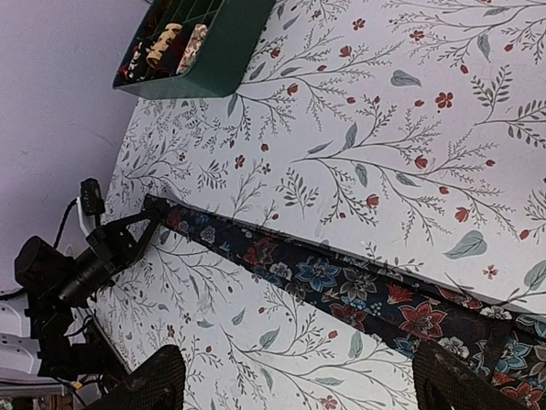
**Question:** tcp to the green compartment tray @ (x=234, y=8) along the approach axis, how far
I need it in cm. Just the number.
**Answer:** 35.5

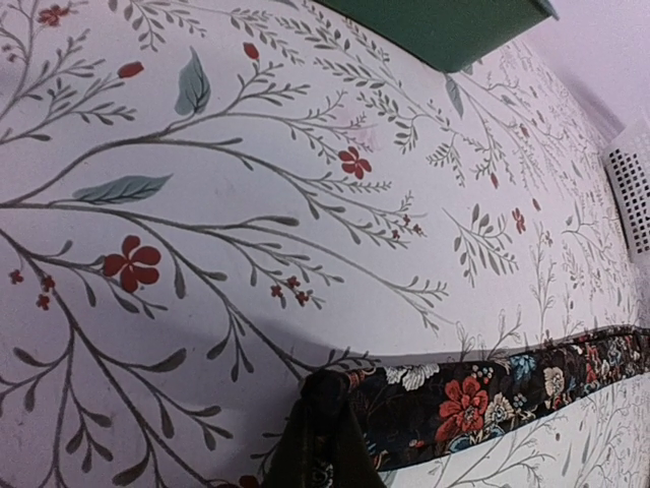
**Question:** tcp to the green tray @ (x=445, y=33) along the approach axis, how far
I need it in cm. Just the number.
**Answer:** 13.4

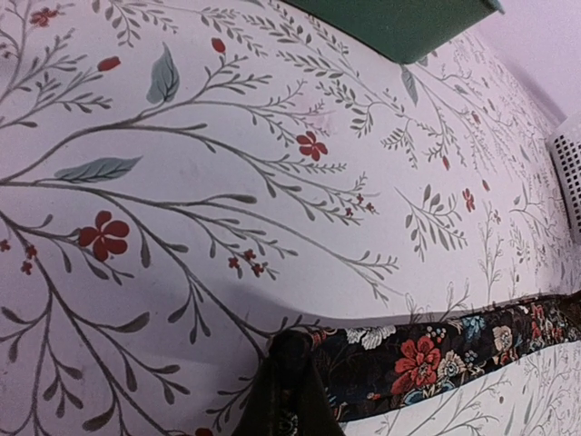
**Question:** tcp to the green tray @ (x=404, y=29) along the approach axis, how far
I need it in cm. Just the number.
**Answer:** 12.8

